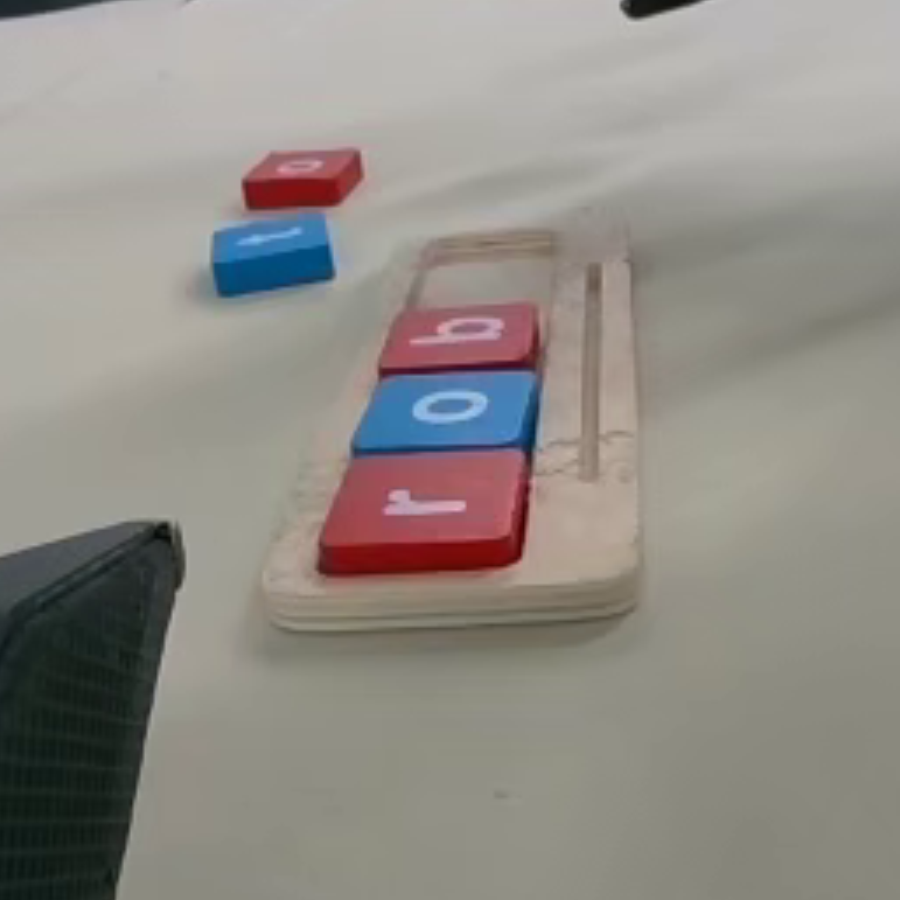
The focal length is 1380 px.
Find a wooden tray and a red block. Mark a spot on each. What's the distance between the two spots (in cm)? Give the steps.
Wooden tray: at (576, 572), depth ≈ 23.2 cm
Red block: at (421, 513), depth ≈ 24.0 cm
Offset in the image plane ≈ 2.8 cm
Depth offset = 24.0 − 23.2 = 0.8 cm
Straight-line distance = √(offset in the image plane² + depth offset²) = √(2.8² + 0.8²) = 2.9 cm
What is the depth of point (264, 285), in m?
0.38
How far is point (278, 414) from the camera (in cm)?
31.4
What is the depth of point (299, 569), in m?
0.24
